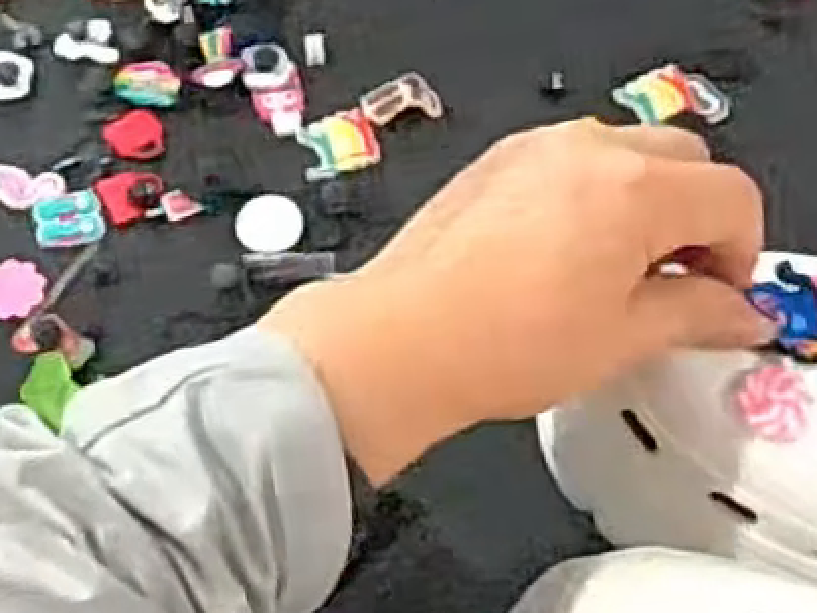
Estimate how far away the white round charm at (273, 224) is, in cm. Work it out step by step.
Opposite edges: (233, 224), (305, 224)
Real span ≈ 2.8 cm
Apparent span = 305 - 233 = 72 px
Focal length ≈ 1260 px
Depth = focal length × real span / apparent span = 1260 × 2.8 / 72 = 49.0 cm
